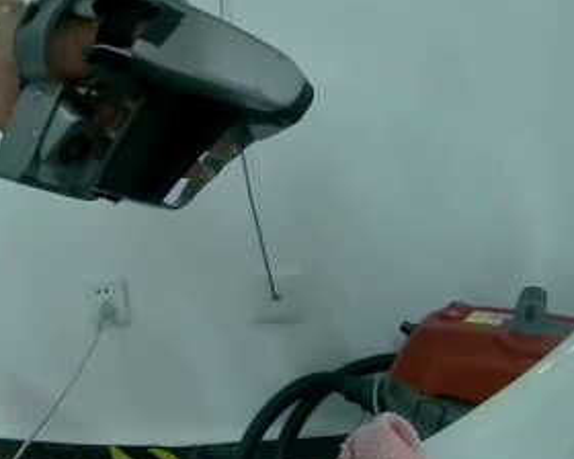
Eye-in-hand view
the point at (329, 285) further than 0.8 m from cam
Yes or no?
No.
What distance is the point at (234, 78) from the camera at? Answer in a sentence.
It's roughly 0.145 m from the lens.
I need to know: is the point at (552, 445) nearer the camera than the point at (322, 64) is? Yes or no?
Yes.
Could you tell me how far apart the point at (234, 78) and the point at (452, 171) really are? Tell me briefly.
Approximately 0.565 m.
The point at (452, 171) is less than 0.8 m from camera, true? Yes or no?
Yes.
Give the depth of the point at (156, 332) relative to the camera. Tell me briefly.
Estimated at 0.607 m.
